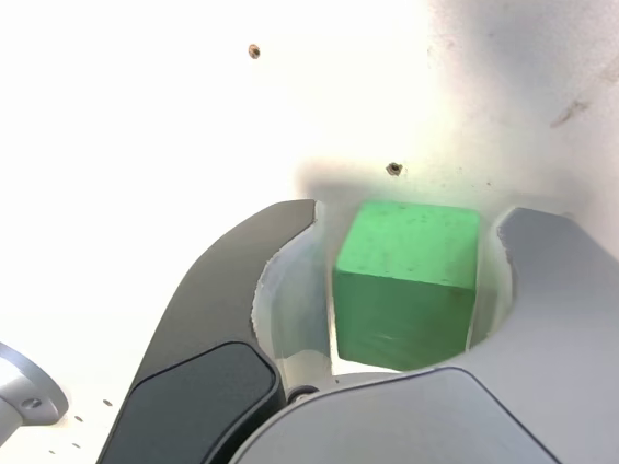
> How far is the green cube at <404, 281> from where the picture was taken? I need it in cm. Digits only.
11.2
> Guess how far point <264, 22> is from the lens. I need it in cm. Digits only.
12.9
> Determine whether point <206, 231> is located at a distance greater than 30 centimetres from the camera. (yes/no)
no
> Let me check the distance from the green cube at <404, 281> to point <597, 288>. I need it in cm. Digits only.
4.8
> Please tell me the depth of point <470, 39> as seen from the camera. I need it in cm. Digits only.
11.4
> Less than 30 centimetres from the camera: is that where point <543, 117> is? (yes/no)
yes
